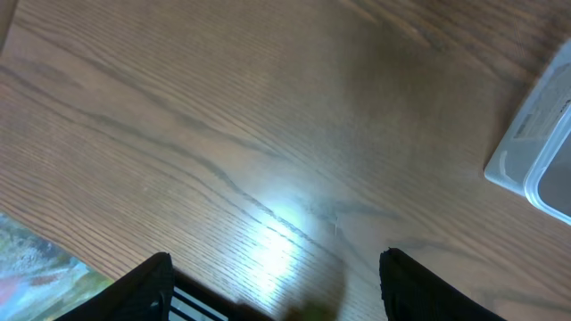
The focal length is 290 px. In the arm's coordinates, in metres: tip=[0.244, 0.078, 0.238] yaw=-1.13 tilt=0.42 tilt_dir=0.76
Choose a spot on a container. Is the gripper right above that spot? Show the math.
Container: pixel (528, 168)
Where the gripper would land: (316, 178)
Error right in the picture ≈ 0.171 m
Error up in the picture ≈ 0.022 m
Picture right, in the arm's axes = (cos(yaw), sin(yaw)) = (cos(-1.13), sin(-1.13)) = (0.427, -0.904)
Picture up, in the arm's axes = (-sin(yaw), cos(yaw)) = (0.904, 0.427)
Move = error right × picture right + error up × picture up = 0.171 × (0.427, -0.904) + 0.022 × (0.904, 0.427) = (0.093, -0.145) m
Goal = tip + move = (0.244, 0.078) + (0.093, -0.145) = (0.337, -0.067) m
Distance to move = √(0.093² + (-0.145)²) = 0.172 m
Lined up (within 0.02 m)? 0.172 ≥ 0.02, so no
